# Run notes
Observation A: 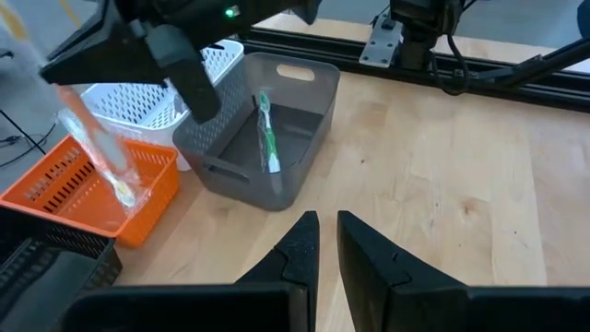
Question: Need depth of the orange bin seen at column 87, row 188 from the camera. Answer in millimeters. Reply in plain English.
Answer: That's 374 millimetres.

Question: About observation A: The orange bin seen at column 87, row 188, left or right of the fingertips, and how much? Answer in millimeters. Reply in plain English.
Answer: Roughly 276 millimetres left for the orange bin seen at column 87, row 188.

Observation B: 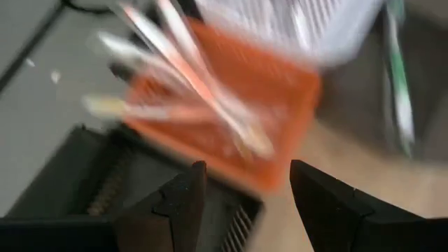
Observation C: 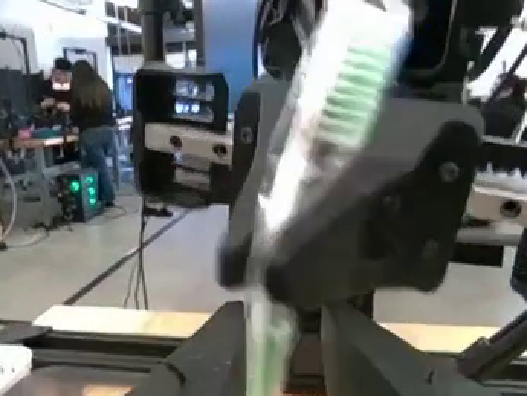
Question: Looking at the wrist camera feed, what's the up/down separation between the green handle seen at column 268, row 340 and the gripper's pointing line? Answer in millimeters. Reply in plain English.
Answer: I'd say 9 millimetres down.

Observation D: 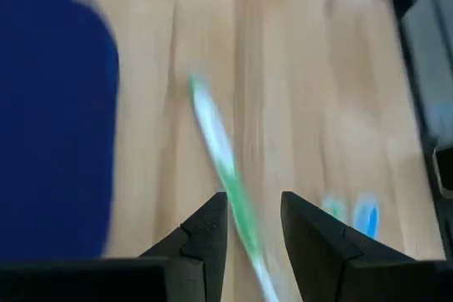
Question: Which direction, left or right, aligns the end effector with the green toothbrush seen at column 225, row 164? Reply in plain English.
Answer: Should be left.

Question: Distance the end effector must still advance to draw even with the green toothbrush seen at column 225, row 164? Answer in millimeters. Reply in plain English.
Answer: Something like 63 millimetres.

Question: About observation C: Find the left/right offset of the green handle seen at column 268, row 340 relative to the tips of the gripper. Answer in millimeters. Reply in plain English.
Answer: Best guess: 2 millimetres left.

